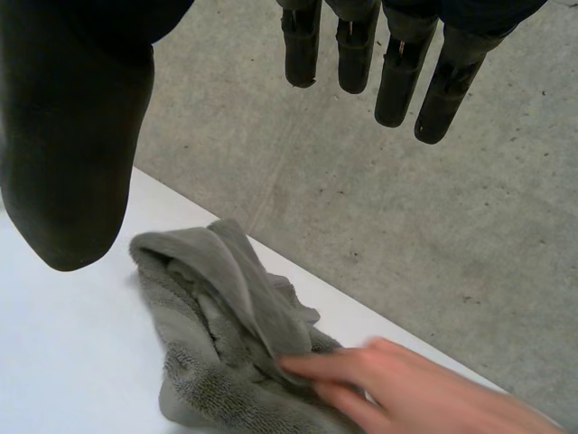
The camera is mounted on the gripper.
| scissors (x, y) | not in the image |
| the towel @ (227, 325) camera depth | 35.3 cm |
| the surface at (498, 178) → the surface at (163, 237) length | 51.6 cm |
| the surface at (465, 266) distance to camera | 60.2 cm |
